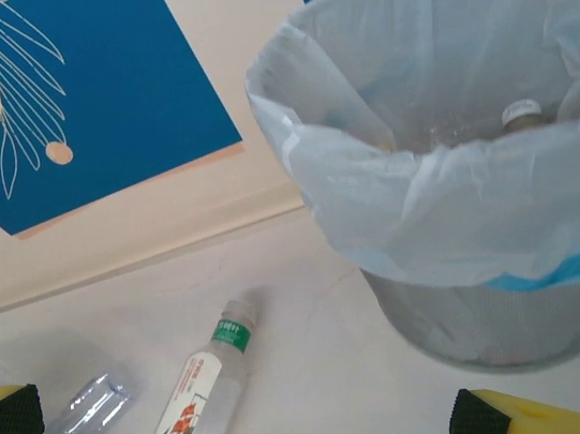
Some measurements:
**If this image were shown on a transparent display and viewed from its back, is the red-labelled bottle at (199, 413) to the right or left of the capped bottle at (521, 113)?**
Right.

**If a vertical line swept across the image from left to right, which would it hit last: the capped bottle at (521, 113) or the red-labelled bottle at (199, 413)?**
The capped bottle.

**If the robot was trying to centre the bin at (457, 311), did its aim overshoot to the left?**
Yes.

